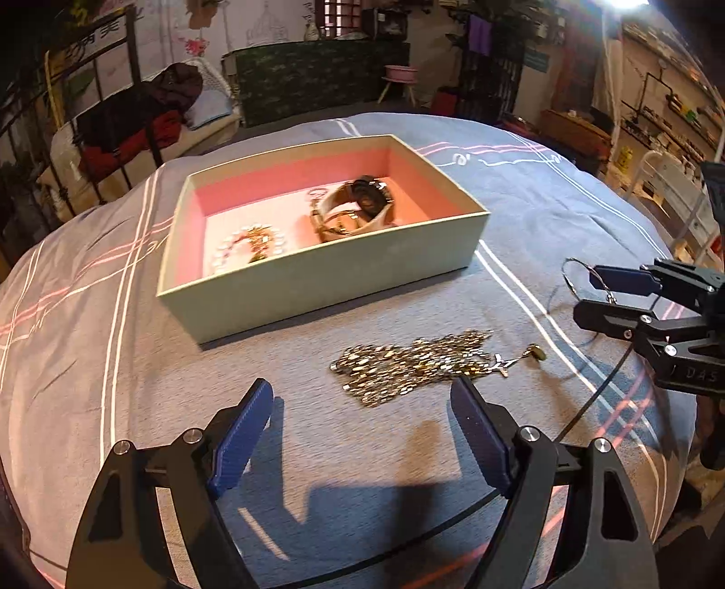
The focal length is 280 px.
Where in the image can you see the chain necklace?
[417,367]

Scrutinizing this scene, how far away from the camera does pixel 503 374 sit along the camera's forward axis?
0.142 m

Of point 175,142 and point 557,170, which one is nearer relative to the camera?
point 557,170

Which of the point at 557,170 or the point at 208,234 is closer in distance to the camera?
the point at 208,234

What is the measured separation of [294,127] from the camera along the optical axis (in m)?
0.386

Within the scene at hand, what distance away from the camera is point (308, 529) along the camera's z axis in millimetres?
91

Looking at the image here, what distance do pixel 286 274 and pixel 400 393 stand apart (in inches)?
3.30

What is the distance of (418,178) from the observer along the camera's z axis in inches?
8.77

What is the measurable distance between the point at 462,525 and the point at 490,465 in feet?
0.179

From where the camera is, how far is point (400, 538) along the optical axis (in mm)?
88

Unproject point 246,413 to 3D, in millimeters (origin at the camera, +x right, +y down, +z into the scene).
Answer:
(-40, 38, 86)

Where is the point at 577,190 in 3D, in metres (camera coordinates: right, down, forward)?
(0.335, -0.178, 0.309)

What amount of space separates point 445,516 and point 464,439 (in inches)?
1.59

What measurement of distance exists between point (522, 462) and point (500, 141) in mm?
493

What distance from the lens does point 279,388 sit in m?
0.136

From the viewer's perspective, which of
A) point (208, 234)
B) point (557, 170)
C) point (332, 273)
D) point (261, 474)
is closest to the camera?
point (261, 474)

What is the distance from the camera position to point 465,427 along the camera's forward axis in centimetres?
9.7

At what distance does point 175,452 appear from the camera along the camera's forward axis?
5.9cm
